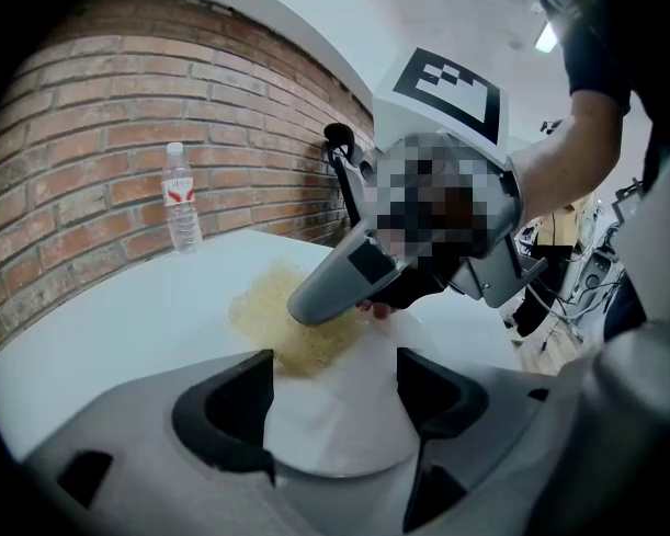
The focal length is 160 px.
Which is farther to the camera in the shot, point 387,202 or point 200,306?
point 200,306

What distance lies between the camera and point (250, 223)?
476 mm

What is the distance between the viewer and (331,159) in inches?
26.79

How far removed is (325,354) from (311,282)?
0.055m

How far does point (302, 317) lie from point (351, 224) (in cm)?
51.9

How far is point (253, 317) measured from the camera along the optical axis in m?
0.109

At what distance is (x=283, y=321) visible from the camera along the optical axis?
11.7cm

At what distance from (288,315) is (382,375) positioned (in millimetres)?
84

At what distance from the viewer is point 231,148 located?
348 millimetres

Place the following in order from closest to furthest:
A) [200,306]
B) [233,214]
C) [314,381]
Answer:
[314,381] → [200,306] → [233,214]

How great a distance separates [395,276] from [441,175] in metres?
0.059

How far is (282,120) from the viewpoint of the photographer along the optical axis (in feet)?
1.444

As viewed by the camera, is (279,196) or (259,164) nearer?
(259,164)

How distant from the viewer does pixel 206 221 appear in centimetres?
35.7

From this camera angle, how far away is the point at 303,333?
0.357ft

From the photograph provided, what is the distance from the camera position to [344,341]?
118 millimetres

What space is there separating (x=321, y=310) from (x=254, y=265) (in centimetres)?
19.2

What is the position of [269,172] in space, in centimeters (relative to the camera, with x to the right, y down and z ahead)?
(-21.3, -31.0, 47.7)

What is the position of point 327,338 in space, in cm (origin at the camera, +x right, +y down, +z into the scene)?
(-0.6, 5.2, 11.7)

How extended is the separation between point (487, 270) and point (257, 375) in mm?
148

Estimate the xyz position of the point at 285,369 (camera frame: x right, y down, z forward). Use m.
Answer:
(-0.037, 0.076, 0.110)

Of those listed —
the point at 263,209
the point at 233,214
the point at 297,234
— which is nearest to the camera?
the point at 233,214

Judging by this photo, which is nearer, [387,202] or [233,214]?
[387,202]
